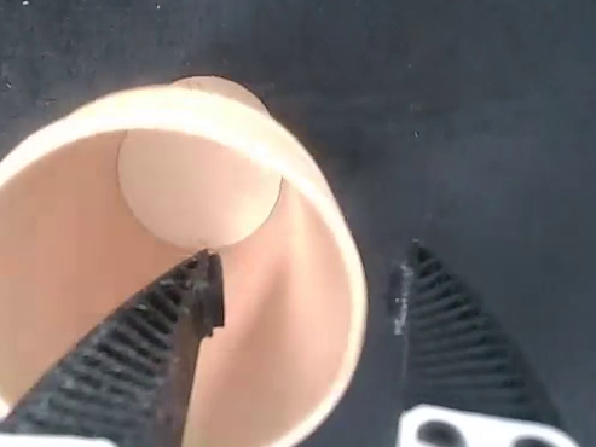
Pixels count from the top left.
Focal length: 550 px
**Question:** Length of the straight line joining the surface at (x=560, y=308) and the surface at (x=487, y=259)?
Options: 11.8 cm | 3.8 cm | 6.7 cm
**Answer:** 3.8 cm

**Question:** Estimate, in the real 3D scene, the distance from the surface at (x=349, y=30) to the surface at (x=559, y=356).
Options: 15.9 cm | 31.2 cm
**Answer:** 15.9 cm

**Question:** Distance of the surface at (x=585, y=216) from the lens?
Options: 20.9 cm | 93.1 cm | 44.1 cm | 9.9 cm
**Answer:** 20.9 cm

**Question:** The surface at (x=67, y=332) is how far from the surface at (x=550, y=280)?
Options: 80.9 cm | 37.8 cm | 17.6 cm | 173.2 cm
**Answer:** 17.6 cm

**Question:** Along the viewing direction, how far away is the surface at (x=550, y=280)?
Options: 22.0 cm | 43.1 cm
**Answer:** 22.0 cm

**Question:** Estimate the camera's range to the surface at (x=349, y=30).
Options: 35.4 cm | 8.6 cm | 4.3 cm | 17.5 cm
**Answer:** 17.5 cm

